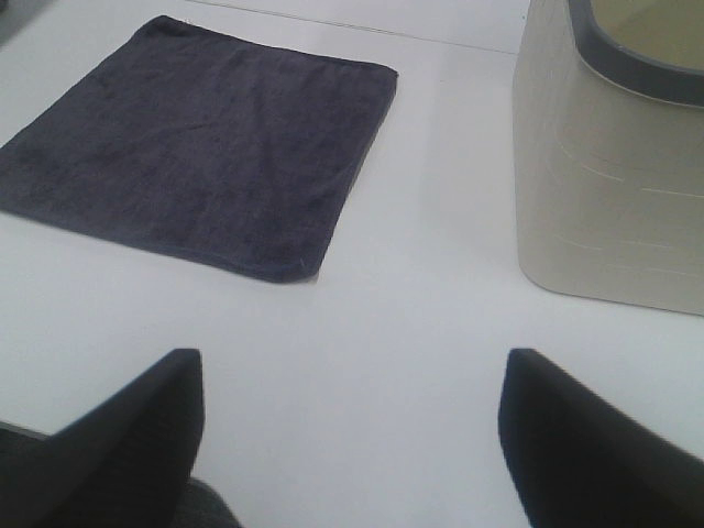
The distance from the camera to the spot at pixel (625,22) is 0.580 m.
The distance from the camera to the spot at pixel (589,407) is 0.092 m.
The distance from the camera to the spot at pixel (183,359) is 0.108 m.
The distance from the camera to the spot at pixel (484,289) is 0.441 m.
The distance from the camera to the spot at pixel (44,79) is 0.609 m.
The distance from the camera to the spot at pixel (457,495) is 0.339 m.
